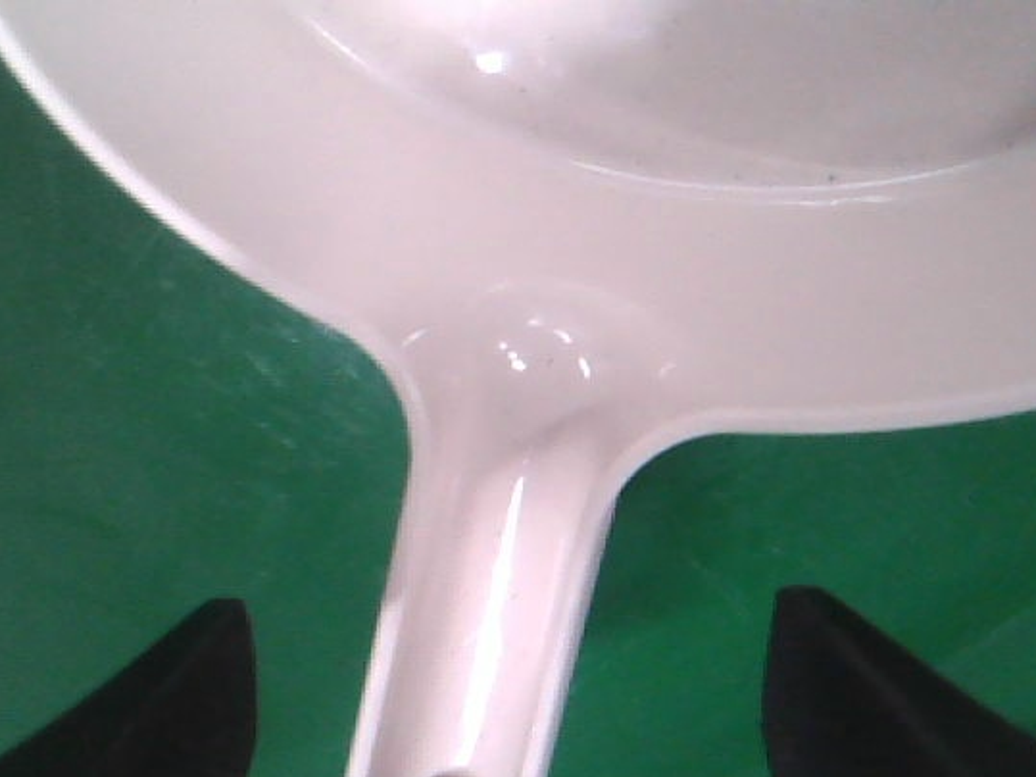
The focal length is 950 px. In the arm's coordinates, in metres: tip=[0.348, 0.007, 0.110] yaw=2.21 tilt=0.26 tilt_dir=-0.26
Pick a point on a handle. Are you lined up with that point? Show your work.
Handle: at (483, 635)
Going straight down, the gripper lands at: (536, 570)
Gap right in the image ≈ -0.007 m
Gap up in the image ≈ -0.012 m
Image right, in the arm's axes = (cos(yaw), sin(yaw)) = (cos(2.21), sin(2.21)) = (-0.597, 0.803)
Image up, in the arm's axes = (-sin(yaw), cos(yaw)) = (-0.803, -0.597)
Move = gap right × image right + gap up × image up = -0.007 × (-0.597, 0.803) + (-0.012) × (-0.803, -0.597) = (0.014, 0.002) m
Goal = tip + move = (0.348, 0.007) + (0.014, 0.002) = (0.362, 0.009) m
Distance to move = √(0.014² + 0.002²) = 0.014 m
Lined up (within 0.02 m)? 0.014 < 0.02, so yes
